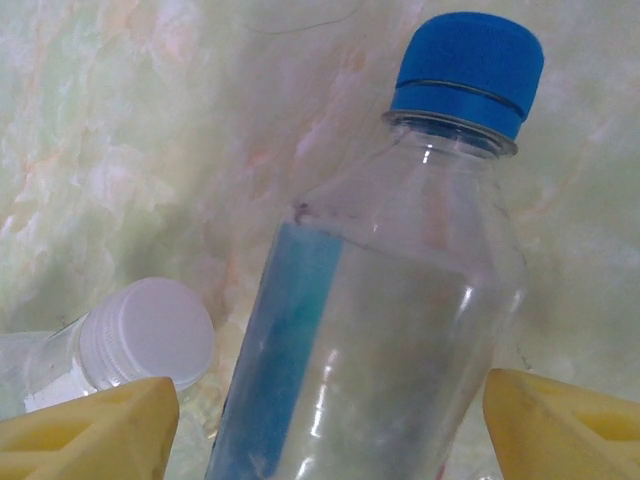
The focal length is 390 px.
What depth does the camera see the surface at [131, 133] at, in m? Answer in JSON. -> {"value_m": 0.180}
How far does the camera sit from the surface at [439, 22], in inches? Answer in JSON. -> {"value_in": 3.3}
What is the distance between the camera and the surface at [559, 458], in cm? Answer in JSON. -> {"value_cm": 6.5}
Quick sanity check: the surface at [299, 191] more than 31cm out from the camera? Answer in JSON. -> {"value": false}
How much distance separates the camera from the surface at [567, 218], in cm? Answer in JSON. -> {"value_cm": 10.5}
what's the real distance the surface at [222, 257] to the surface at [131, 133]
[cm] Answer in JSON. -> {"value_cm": 7.8}
